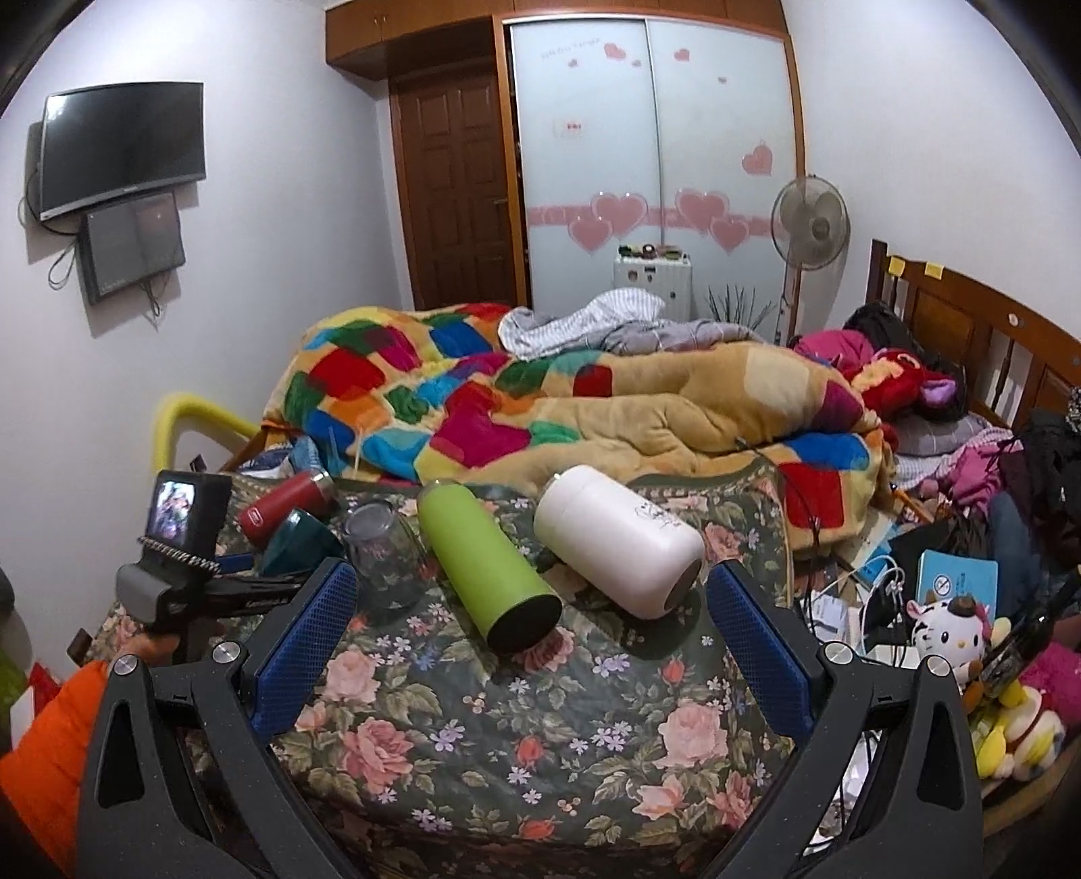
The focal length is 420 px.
1. Which arrow key, right or left, moves a cursor on this image from the teal cup toward the green flask?
a: right b: left
a
2. Someone named the side of the green flask that the teal cup is on and got it wrong. Which side did they name, right or left?
a: right b: left
a
